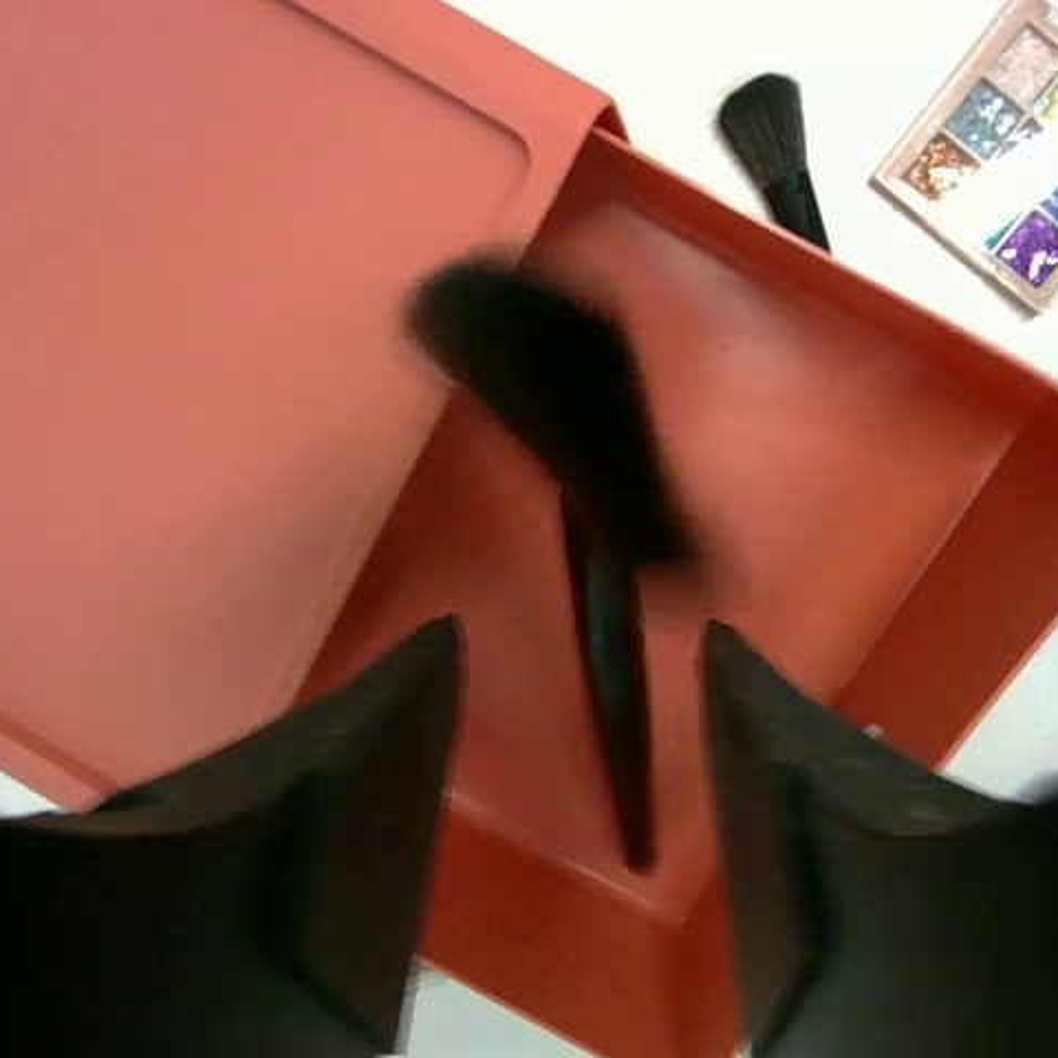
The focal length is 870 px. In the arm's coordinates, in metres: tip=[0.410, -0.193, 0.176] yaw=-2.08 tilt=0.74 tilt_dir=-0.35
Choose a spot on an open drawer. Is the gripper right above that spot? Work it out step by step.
Open drawer: at (854, 463)
Spot straight below the gripper: (596, 613)
Offset right in the picture ≈ 0.056 m
Offset up in the picture ≈ 0.024 m
Picture right, in the arm's axes = (cos(yaw), sin(yaw)) = (cos(-2.08), sin(-2.08)) = (-0.487, -0.873)
Picture up, in the arm's axes = (-sin(yaw), cos(yaw)) = (0.873, -0.487)
Move = offset right × picture right + offset up × picture up = 0.056 × (-0.487, -0.873) + 0.024 × (0.873, -0.487) = (-0.006, -0.061) m
New position = tip + move = (0.410, -0.193) + (-0.006, -0.061) = (0.404, -0.254) m
Length of the move = √((-0.006)² + (-0.061)²) = 0.061 m
Lined up (within 0.02 m)? 0.061 ≥ 0.02, so no
